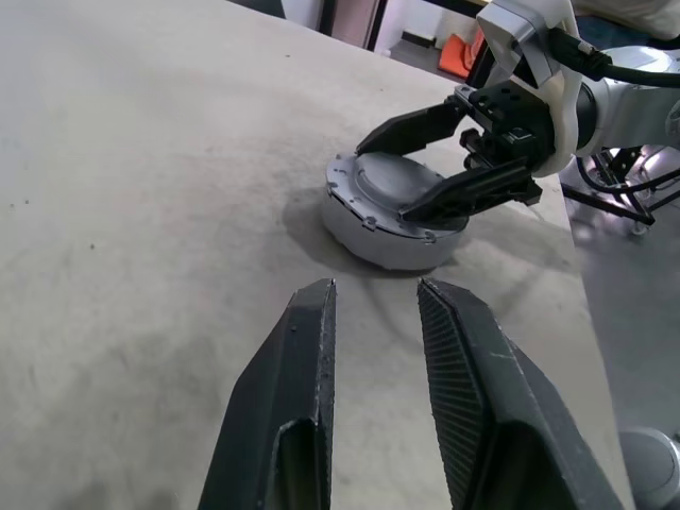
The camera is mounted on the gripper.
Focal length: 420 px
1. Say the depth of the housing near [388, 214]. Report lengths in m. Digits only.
0.229
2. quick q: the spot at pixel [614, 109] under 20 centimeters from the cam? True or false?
False.
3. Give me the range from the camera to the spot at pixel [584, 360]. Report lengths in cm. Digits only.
23.0
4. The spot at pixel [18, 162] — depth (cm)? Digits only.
22.6
